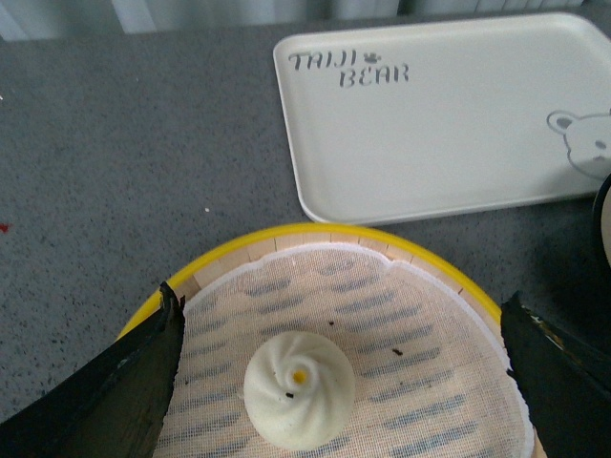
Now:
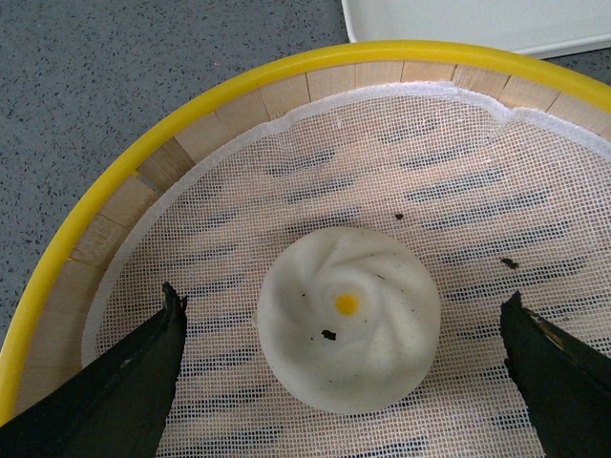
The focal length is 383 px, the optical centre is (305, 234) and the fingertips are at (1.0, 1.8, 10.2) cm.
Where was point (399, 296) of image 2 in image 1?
[329, 372]
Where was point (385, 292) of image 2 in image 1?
[321, 370]
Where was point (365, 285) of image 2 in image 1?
[309, 366]
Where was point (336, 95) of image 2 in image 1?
[292, 248]
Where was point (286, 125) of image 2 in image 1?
[261, 264]
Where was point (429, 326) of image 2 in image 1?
[347, 391]
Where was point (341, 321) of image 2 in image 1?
[296, 387]
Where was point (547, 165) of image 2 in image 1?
[416, 292]
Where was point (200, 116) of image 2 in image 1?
[210, 262]
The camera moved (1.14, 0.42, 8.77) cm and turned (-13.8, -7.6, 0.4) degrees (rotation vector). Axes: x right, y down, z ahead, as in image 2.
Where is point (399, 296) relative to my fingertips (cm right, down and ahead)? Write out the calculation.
Match in image 1: (329, 372)
Lens distortion: small, but the parallax is too slight for a reliable depth
Estimated depth ≈ 10.6 cm
Right of the camera = (x - centre x) × depth / focal length = (399 - 305) × 10.6 / 383 = 2.6 cm
Down from the camera = (y - centre y) × depth / focal length = (296 - 234) × 10.6 / 383 = 1.7 cm
Offset = (right, down, depth) - fingertips = (2.6, 1.7, 10.6) - (1.0, 1.8, 10.2) = (1.6, -0.1, 0.4) cm
Between the fingers? yes
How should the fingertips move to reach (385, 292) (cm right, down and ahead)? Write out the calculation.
Match in image 1: (321, 370)
Lens distortion: small, but the parallax is too slight for a reliable depth
Estimated depth ≈ 10.5 cm
Right of the camera = (x - centre x) × depth / focal length = (385 - 305) × 10.5 / 383 = 2.2 cm
Down from the camera = (y - centre y) × depth / focal length = (292 - 234) × 10.5 / 383 = 1.6 cm
Offset = (right, down, depth) - fingertips = (2.2, 1.6, 10.5) - (1.0, 1.8, 10.2) = (1.2, -0.2, 0.3) cm
Between the fingers? yes
